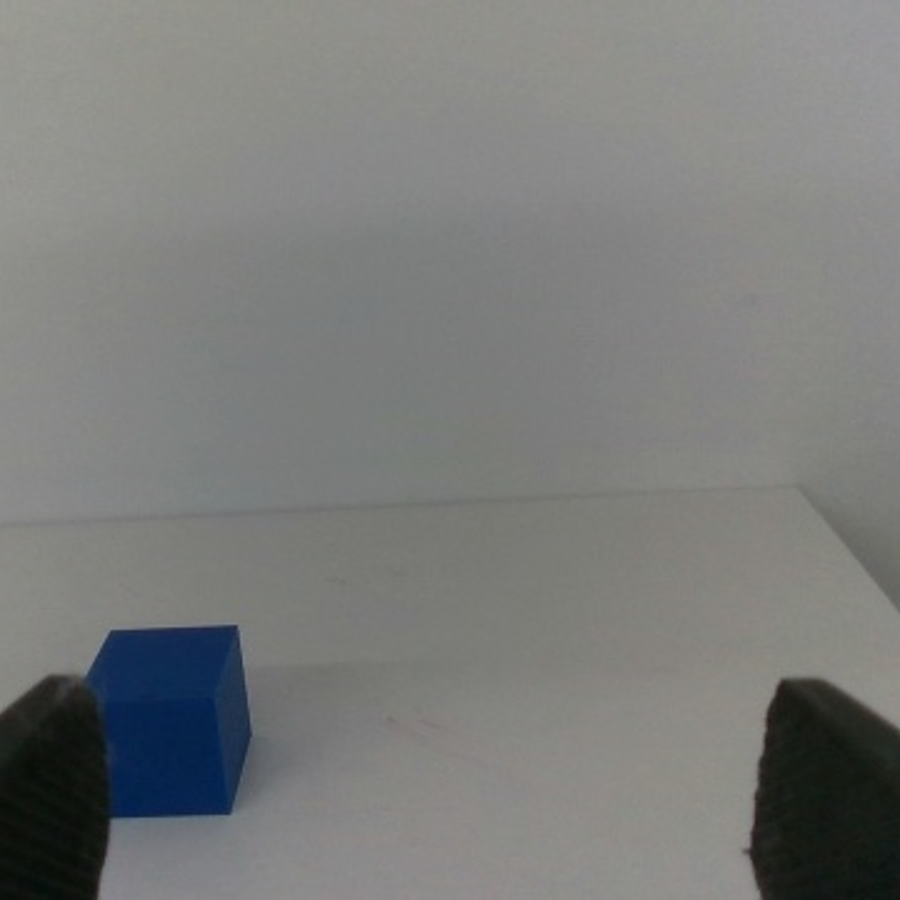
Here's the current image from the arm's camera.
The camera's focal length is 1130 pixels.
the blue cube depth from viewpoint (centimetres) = 40.5
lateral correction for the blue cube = left
